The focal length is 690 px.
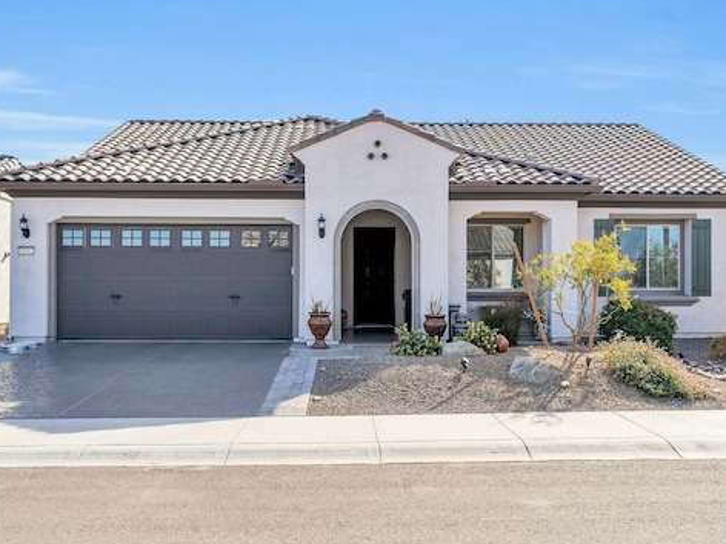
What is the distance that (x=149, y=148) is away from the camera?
54.9 ft

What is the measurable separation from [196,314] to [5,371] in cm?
428

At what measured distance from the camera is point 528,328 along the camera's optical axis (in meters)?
15.3

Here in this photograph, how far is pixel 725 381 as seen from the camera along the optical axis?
1080 centimetres

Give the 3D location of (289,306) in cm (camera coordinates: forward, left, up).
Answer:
(1503, 159, -76)

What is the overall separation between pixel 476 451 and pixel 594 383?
11.3 feet

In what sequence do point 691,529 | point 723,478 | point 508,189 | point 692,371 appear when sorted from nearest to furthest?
point 691,529 → point 723,478 → point 692,371 → point 508,189

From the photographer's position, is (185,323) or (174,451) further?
(185,323)

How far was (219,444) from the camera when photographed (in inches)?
300

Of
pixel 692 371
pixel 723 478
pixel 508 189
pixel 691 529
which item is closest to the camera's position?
pixel 691 529

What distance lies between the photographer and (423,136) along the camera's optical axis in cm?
1425

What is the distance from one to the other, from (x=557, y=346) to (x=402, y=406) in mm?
6215

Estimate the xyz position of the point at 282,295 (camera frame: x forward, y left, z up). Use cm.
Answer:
(1507, 177, -52)

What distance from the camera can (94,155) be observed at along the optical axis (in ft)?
52.3

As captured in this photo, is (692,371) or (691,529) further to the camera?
(692,371)

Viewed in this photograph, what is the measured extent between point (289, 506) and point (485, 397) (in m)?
4.59

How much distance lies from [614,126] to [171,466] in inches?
742

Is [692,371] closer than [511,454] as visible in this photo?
No

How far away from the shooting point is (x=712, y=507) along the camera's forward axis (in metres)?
5.67

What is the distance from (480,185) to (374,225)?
10.6 ft

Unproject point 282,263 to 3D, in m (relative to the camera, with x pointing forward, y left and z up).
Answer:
(15.11, 1.77, 0.18)

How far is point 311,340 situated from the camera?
46.6ft

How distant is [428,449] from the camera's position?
748 cm
